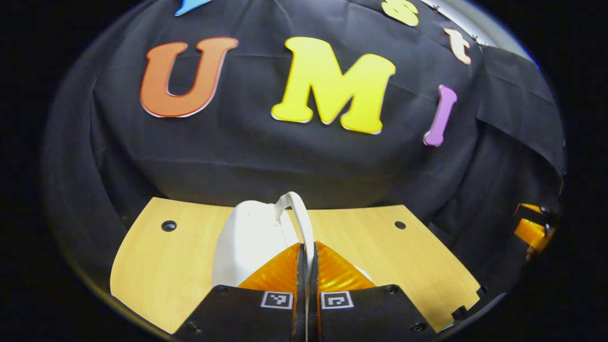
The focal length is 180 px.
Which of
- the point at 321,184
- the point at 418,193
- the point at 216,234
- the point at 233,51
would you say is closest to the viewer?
the point at 233,51

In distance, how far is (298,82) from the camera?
0.40 m

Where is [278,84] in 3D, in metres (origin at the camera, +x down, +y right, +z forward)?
(-0.252, -0.068, 0.398)

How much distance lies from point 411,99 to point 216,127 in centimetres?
61.4

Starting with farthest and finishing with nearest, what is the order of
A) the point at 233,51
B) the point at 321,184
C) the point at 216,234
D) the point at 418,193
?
1. the point at 418,193
2. the point at 321,184
3. the point at 216,234
4. the point at 233,51

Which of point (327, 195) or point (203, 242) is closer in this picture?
point (203, 242)

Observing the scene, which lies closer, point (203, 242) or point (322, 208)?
point (203, 242)

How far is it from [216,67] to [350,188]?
596 mm

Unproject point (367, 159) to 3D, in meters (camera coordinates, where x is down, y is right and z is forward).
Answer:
(-0.043, 0.203, 0.538)

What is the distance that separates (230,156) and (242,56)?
317mm

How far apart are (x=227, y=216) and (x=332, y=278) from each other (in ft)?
1.63

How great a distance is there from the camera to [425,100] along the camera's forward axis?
1.545ft

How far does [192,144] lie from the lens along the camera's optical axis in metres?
0.43

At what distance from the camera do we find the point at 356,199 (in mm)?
609

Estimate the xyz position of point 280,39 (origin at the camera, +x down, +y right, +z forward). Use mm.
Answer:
(-394, -67, 336)

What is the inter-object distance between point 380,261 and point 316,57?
670 mm

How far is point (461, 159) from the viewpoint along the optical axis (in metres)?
0.62

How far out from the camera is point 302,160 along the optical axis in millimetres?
504

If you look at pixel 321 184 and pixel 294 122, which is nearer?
pixel 294 122

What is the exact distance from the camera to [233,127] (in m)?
0.43

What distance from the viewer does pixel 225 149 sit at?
1.483 feet

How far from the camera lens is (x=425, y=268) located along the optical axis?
0.37 m

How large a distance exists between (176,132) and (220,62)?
0.26 metres
